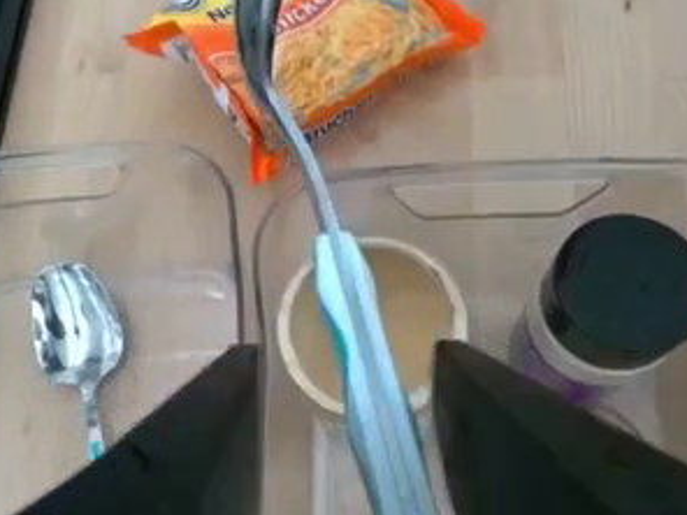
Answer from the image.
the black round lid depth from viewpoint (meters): 0.219
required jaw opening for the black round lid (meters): 0.048
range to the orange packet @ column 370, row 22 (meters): 0.360
